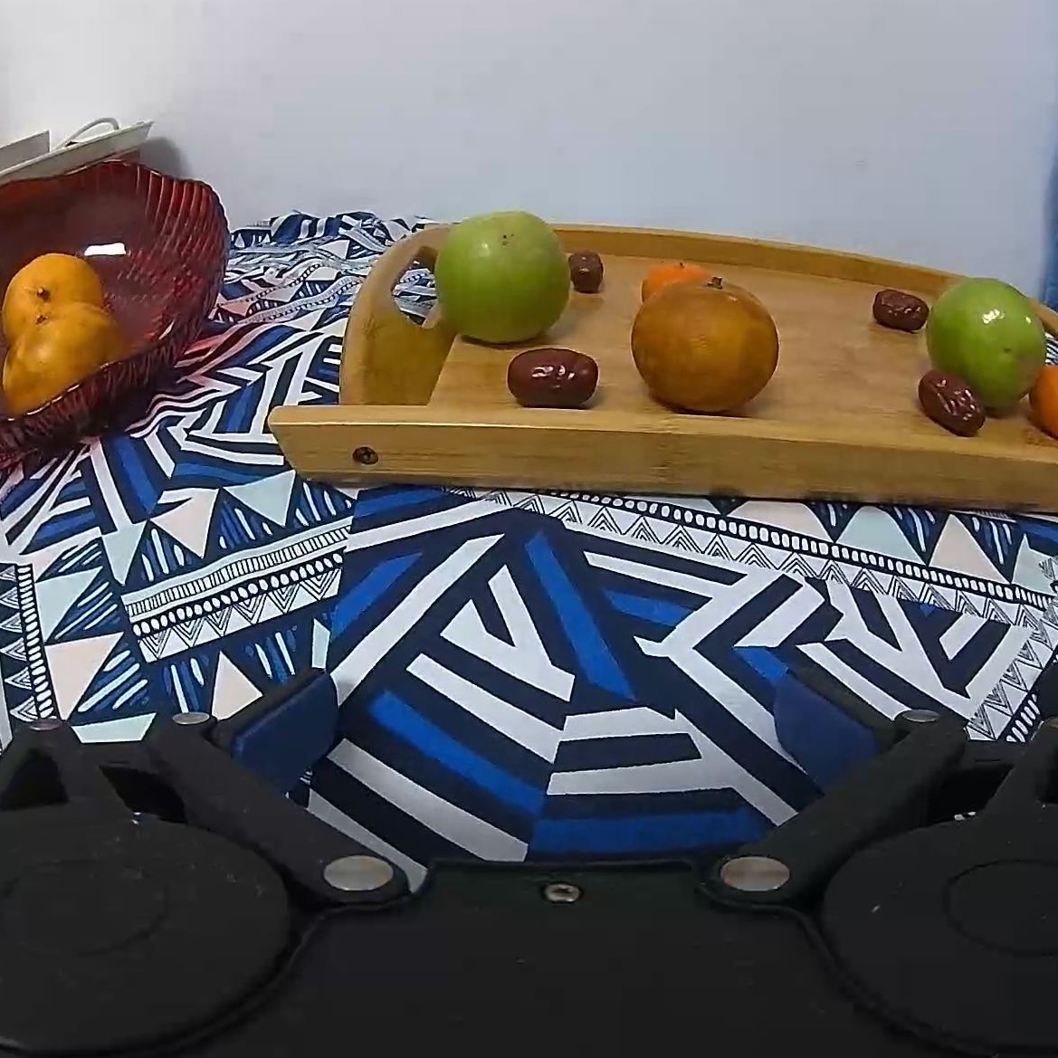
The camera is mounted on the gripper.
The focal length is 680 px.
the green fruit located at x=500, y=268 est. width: 2.2 inches
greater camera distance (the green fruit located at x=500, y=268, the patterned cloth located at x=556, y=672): the green fruit
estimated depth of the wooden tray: 9.5 inches
